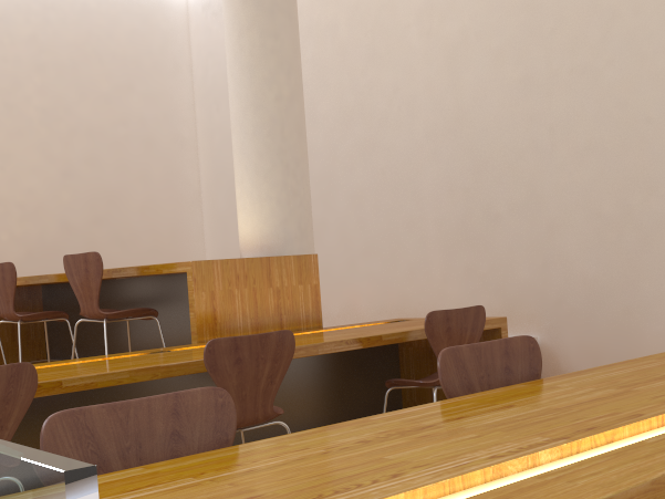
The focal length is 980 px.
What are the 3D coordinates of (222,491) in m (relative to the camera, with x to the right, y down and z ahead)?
(-0.15, 0.34, 1.37)

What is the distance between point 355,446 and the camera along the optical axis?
64.2 inches

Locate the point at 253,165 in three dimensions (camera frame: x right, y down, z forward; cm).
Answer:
(-43, -47, 549)

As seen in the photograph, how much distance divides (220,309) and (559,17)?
2.89 metres

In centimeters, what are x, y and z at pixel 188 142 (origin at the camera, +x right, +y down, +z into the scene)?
(-129, -96, 892)

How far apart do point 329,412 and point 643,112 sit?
2490mm

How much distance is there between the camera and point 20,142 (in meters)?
7.90

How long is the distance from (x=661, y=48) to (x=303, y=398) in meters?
2.80

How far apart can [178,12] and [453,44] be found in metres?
3.27

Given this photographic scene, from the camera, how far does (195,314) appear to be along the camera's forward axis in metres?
4.54

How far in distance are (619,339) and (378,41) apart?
2843 mm

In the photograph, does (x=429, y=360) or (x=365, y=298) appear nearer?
(x=429, y=360)

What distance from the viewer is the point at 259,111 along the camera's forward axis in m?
5.48

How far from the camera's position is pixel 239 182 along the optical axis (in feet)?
18.3

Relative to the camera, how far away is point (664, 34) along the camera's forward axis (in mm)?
5448

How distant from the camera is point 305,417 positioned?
15.9 feet

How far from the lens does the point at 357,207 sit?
7409 millimetres

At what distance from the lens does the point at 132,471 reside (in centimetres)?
157

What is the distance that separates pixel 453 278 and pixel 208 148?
309 cm

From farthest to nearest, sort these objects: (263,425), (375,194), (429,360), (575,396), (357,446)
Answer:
1. (375,194)
2. (429,360)
3. (263,425)
4. (575,396)
5. (357,446)

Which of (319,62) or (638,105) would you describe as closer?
(638,105)

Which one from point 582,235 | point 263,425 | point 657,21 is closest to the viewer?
point 263,425

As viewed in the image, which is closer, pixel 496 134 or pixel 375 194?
pixel 496 134
